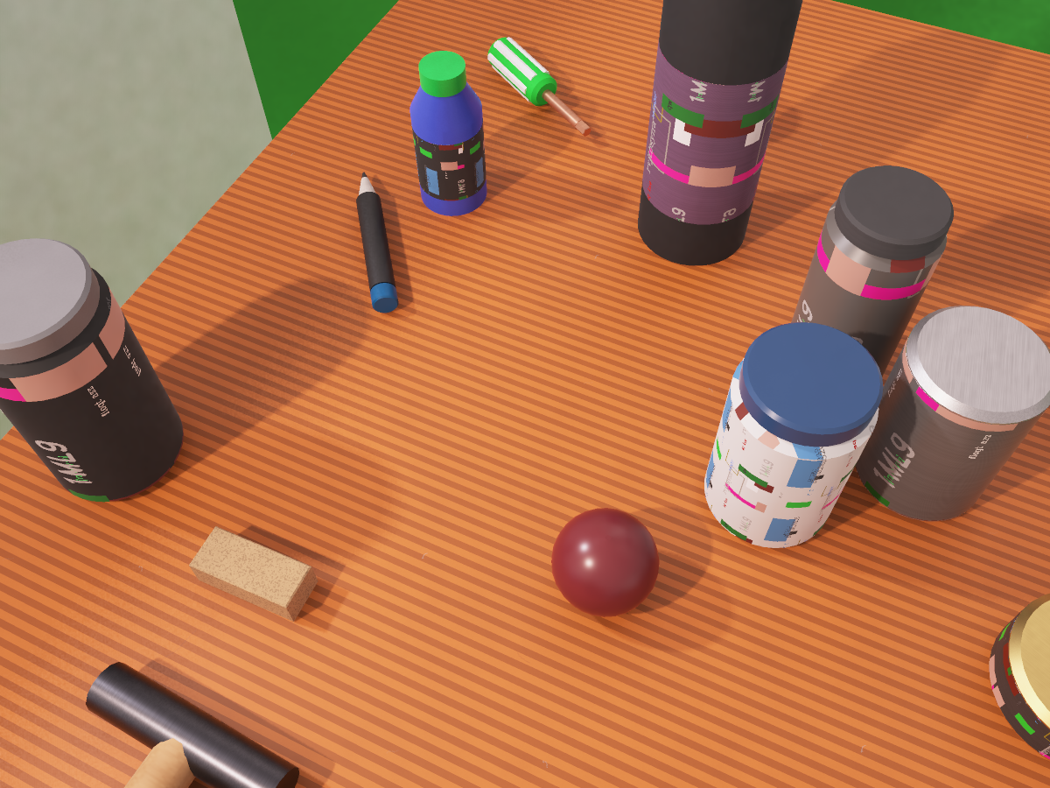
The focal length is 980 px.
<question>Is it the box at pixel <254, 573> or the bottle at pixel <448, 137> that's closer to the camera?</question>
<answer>the box</answer>
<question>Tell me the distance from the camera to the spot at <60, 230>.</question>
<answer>about 1063mm</answer>
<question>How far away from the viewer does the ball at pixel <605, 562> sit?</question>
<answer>about 493mm</answer>
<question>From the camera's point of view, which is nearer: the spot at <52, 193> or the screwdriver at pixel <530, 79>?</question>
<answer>the screwdriver at pixel <530, 79></answer>
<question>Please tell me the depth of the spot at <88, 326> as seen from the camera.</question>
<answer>about 481mm</answer>
